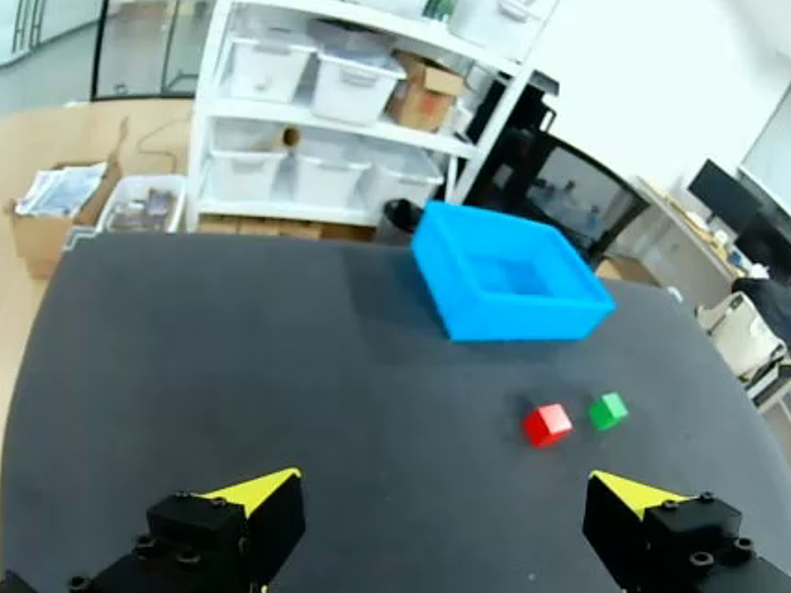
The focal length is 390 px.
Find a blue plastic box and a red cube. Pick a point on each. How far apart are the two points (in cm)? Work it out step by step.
Blue plastic box: pixel (504, 277), depth ~ 54.2 cm
Red cube: pixel (545, 425), depth ~ 34.7 cm
Offset across the image ~ 16.4 cm
Depth offset = 54.2 - 34.7 = 19.5 cm
Straight-line distance = sqrt(offset across the image**2 + depth offset**2) = sqrt(16.4**2 + 19.5**2) = 25.5 cm
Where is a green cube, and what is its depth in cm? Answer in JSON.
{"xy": [606, 412], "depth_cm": 40.3}
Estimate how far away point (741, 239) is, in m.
2.33
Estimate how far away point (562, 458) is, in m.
0.36
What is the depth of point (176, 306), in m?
0.28
